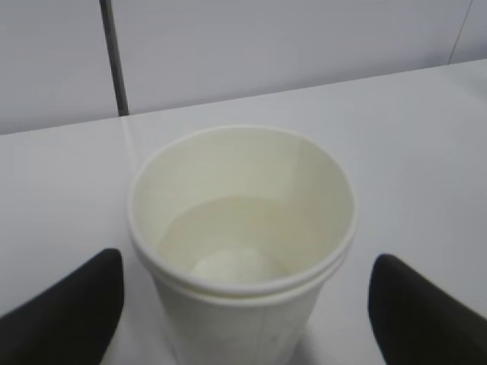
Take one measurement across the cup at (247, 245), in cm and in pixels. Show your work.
True size ≈ 5.8 cm
Edge pixels: (134, 245), (349, 245)
Size in pixels = 349 - 134 = 215 px
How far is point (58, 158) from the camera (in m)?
0.26
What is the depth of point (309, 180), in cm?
14.4
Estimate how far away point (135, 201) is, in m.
0.11
